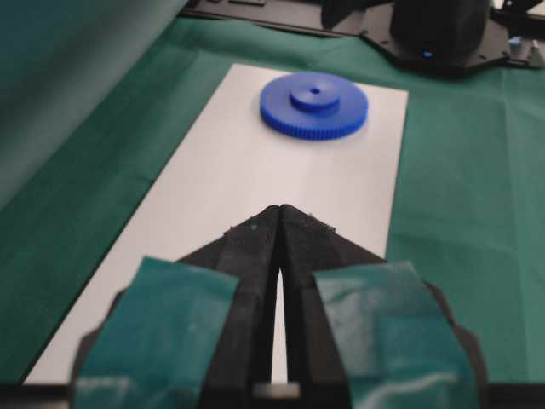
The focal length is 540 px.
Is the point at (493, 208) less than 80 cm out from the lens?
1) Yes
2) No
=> 1) Yes
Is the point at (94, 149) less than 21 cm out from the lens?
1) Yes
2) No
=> 2) No
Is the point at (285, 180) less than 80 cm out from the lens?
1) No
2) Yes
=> 2) Yes
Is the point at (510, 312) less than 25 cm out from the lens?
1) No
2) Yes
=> 1) No
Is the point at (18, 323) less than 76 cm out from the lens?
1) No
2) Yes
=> 2) Yes
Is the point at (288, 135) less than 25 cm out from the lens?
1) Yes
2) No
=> 2) No
